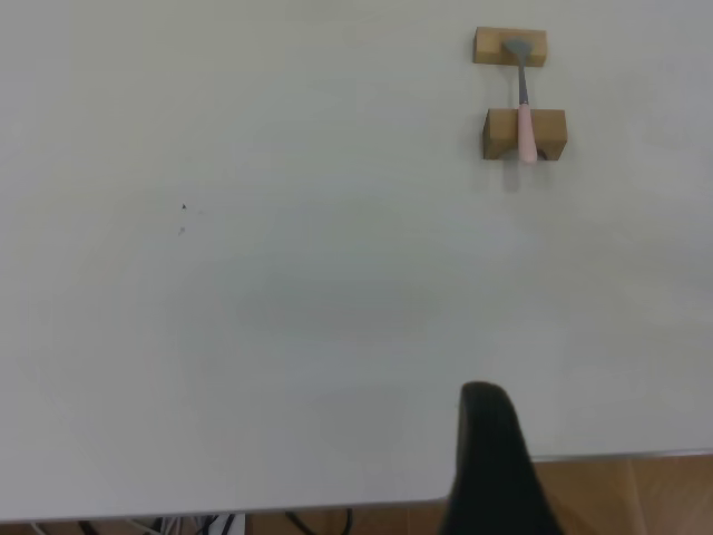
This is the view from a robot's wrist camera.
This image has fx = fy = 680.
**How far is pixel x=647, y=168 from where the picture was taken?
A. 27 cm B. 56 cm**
B.

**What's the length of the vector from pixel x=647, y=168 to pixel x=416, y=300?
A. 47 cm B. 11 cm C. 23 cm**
C.

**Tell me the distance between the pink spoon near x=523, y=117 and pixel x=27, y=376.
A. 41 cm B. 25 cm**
A.

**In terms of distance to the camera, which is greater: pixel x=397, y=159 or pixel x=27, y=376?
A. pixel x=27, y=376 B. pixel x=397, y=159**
B.

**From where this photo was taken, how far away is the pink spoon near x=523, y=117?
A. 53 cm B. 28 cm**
A.

